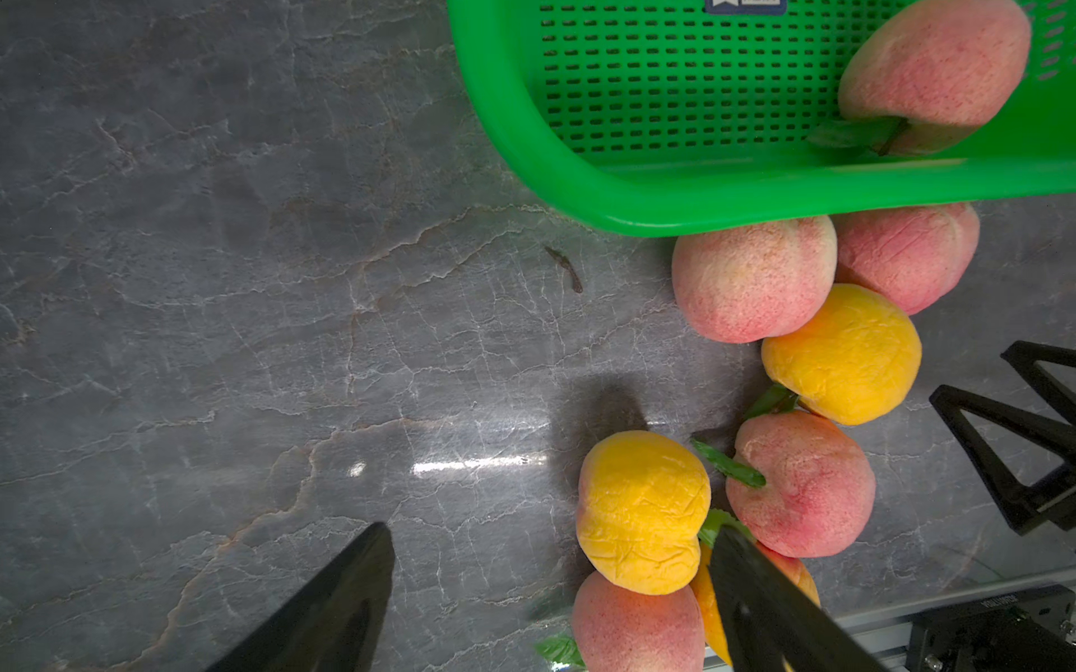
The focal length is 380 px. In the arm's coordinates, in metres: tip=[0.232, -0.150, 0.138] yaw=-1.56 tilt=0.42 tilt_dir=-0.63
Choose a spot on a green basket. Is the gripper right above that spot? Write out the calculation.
Green basket: at (648, 108)
Spot straight below the gripper: (487, 391)
Gap right in the picture ≈ 0.093 m
Gap up in the picture ≈ 0.152 m
Picture right, in the arm's axes = (cos(yaw), sin(yaw)) = (cos(-1.56), sin(-1.56)) = (0.011, -1.000)
Picture up, in the arm's axes = (-sin(yaw), cos(yaw)) = (1.000, 0.011)
Move = gap right × picture right + gap up × picture up = 0.093 × (0.011, -1.000) + 0.152 × (1.000, 0.011) = (0.153, -0.091) m
Target = tip + move = (0.232, -0.150) + (0.153, -0.091) = (0.385, -0.241) m
Distance to move = √(0.153² + (-0.091)²) = 0.178 m
Lined up (within 0.02 m)? 0.178 ≥ 0.02, so no
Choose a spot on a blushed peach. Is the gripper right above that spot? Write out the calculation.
Blushed peach: at (752, 276)
Spot straight below the gripper: (487, 391)
Gap right in the picture ≈ 0.118 m
Gap up in the picture ≈ 0.064 m
Picture right, in the arm's axes = (cos(yaw), sin(yaw)) = (cos(-1.56), sin(-1.56)) = (0.011, -1.000)
Picture up, in the arm's axes = (-sin(yaw), cos(yaw)) = (1.000, 0.011)
Move = gap right × picture right + gap up × picture up = 0.118 × (0.011, -1.000) + 0.064 × (1.000, 0.011) = (0.065, -0.117) m
Target = tip + move = (0.232, -0.150) + (0.065, -0.117) = (0.297, -0.267) m
Distance to move = √(0.065² + (-0.117)²) = 0.134 m
Lined up (within 0.02 m)? 0.134 ≥ 0.02, so no
